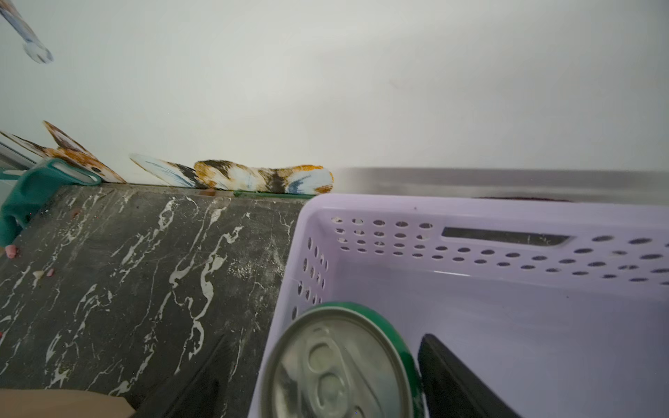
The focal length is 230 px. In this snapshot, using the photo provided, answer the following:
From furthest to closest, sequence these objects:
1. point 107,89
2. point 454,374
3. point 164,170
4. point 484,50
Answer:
point 164,170 > point 107,89 > point 484,50 > point 454,374

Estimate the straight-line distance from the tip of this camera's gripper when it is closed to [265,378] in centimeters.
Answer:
2.8

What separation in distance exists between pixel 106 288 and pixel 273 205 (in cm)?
22.5

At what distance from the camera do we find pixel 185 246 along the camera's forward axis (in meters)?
0.29

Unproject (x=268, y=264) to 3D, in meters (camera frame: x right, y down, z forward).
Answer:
(-0.059, 0.052, 0.249)

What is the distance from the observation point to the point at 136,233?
0.32m

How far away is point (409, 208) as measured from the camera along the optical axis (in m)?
0.15

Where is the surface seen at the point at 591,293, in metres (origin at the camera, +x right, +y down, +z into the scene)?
(0.198, 0.056, 0.172)

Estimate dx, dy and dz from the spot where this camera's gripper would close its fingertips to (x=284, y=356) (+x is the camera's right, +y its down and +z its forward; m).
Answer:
(-0.017, 0.005, 0.002)

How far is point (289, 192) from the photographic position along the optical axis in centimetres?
32.0

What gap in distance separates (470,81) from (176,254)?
0.33m

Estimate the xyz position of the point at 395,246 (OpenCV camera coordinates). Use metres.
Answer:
(0.057, 0.026, 0.187)

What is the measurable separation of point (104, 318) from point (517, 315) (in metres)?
0.41

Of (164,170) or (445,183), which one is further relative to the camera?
(164,170)

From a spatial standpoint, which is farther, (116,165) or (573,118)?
(116,165)

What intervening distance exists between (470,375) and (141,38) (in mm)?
284

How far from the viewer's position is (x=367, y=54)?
154mm

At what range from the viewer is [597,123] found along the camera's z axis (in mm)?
154

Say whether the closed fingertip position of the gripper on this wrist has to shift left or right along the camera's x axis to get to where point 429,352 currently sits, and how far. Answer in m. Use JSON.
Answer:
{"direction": "right", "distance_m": 0.039}

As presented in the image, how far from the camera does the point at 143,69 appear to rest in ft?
0.70

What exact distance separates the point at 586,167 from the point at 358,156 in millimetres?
178

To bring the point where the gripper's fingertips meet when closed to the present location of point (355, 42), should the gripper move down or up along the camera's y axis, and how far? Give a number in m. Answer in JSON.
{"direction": "up", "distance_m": 0.152}

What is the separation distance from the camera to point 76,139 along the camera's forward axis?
1.130ft

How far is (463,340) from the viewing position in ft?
0.58

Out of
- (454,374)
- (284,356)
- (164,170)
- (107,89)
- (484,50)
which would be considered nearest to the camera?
(454,374)

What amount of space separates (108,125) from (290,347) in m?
0.36

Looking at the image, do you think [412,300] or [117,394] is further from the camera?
[117,394]
